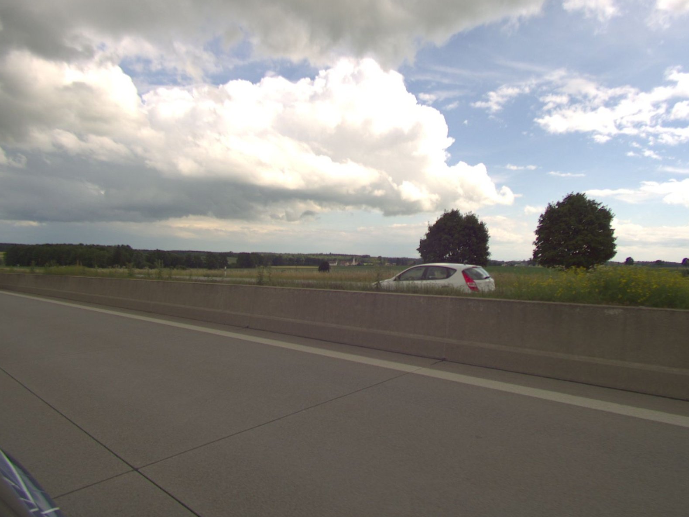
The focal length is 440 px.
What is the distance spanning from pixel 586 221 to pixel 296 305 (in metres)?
30.9

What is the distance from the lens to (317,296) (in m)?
8.38

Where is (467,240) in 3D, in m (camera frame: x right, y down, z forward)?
(11.26, -1.60, 39.27)

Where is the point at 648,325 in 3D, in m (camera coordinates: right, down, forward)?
(3.39, 0.72, 4.73)

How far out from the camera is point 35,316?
12.8 metres

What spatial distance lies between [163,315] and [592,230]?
102ft

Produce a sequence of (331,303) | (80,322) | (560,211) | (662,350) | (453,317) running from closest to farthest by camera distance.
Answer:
(662,350) < (453,317) < (331,303) < (80,322) < (560,211)

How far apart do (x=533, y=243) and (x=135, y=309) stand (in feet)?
105

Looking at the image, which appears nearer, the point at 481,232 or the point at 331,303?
the point at 331,303

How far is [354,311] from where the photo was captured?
763cm

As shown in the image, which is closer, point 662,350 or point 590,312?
point 662,350

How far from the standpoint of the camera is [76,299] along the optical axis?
1765cm

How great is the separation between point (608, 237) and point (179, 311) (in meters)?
32.5

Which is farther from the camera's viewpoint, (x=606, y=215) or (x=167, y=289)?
(x=606, y=215)

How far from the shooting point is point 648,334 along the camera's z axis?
4725 millimetres

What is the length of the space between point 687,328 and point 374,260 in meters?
5.39

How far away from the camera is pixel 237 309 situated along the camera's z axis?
10085 millimetres

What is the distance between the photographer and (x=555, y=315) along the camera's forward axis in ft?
17.6

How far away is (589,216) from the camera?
32.5 meters

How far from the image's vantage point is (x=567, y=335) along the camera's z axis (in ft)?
17.4

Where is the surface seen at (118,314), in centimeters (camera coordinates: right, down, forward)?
(-660, 158, 1303)

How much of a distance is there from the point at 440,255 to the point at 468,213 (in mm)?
4678

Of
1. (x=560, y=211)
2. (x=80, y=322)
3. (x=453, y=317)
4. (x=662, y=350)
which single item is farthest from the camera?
(x=560, y=211)
